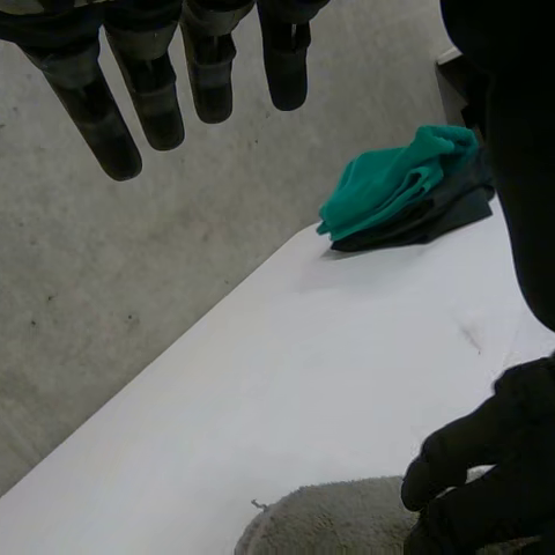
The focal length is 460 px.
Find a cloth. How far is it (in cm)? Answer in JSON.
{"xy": [385, 179], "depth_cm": 58.9}
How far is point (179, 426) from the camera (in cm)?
48.8
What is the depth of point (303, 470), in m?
0.341
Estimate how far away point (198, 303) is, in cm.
79.3
